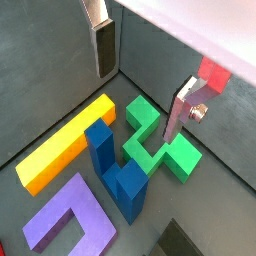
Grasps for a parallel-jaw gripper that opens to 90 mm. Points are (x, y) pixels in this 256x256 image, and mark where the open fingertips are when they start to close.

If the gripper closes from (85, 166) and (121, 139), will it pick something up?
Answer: Yes

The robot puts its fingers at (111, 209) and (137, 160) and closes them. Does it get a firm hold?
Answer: Yes

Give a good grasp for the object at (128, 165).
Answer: [[87, 169], [123, 143]]

